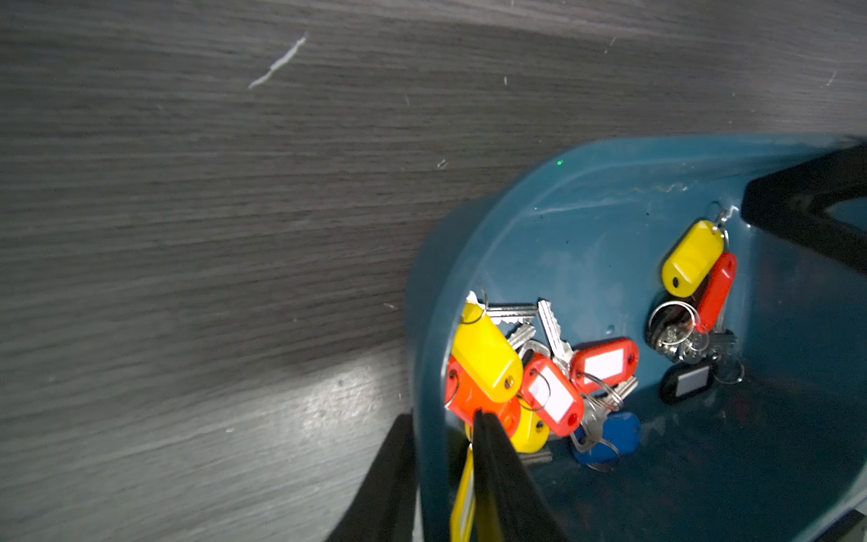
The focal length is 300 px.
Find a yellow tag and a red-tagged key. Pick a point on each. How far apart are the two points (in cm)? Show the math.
Yellow tag: at (687, 266), depth ≈ 15.5 cm
Red-tagged key: at (549, 392), depth ≈ 13.0 cm
Gap in the image plane ≈ 9.5 cm
Depth gap = 15.5 - 13.0 = 2.5 cm
Straight-line distance = √(gap in the image plane² + depth gap²) = √(9.5² + 2.5²) = 9.8 cm
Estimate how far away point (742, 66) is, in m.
0.171
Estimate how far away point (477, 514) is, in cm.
8.0
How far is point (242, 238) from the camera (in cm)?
9.8
